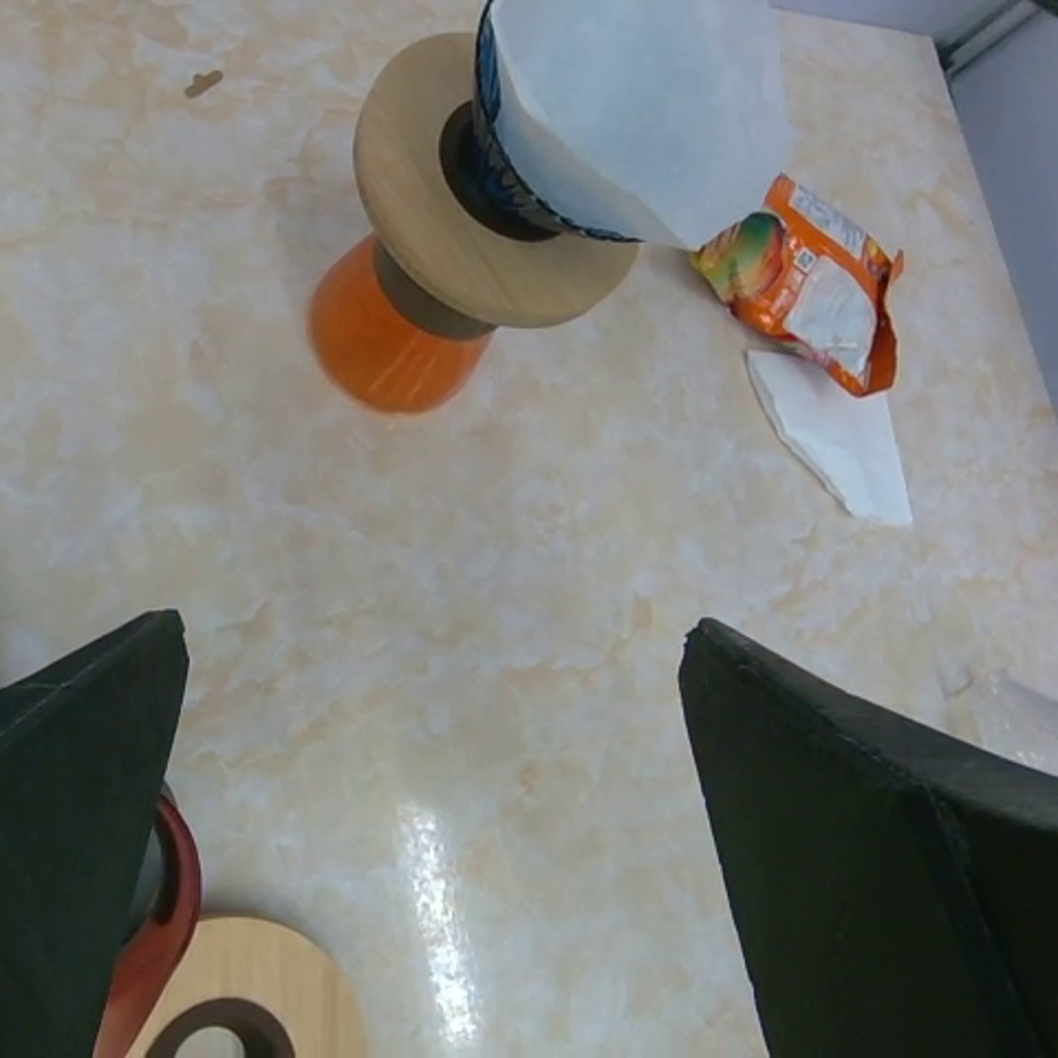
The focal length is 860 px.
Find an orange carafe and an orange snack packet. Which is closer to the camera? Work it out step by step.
Orange carafe: at (389, 342), depth ≈ 39.1 cm
Orange snack packet: at (799, 274), depth ≈ 53.8 cm
Depths: 39.1 < 53.8
Closer: orange carafe
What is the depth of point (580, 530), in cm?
47.2
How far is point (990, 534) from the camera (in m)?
0.60
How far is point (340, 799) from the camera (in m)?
0.39
